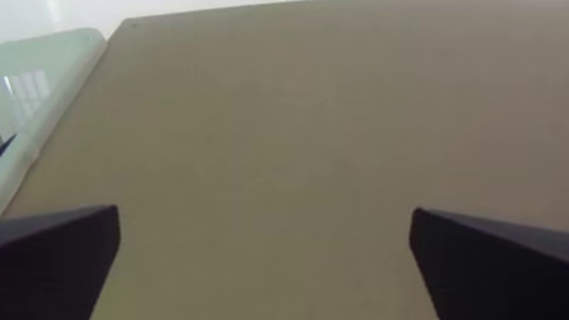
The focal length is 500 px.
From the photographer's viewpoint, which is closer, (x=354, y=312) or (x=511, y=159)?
(x=354, y=312)

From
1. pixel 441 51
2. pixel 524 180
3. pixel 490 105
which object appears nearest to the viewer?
pixel 524 180

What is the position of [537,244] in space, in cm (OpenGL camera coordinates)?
(3.9, -1.4, -6.9)

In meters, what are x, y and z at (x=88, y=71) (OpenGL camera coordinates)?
(-0.199, 0.087, -0.473)

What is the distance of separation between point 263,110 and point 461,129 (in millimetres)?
151

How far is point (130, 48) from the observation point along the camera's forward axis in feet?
1.675

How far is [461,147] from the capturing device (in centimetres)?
32.3

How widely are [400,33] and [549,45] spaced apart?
0.483ft

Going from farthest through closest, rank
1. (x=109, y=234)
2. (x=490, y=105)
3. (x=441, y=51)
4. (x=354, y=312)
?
(x=441, y=51) > (x=490, y=105) > (x=354, y=312) > (x=109, y=234)

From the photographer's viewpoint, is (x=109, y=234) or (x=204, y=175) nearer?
(x=109, y=234)

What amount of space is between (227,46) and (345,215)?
0.842ft

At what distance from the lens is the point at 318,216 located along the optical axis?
29.2 cm

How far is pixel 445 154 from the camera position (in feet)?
1.047

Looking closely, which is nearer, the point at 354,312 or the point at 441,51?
the point at 354,312

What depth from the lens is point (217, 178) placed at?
1.085 feet

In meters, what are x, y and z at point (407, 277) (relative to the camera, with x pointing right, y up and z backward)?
(0.064, -0.062, -0.250)

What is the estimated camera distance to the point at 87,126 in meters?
0.399

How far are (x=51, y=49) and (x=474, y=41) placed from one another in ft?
1.569

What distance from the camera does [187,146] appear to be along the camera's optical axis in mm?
362

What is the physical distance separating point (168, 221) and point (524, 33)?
0.368 metres

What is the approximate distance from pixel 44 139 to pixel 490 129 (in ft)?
1.152

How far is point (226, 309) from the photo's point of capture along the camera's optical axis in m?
0.248

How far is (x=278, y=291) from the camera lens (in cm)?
25.4
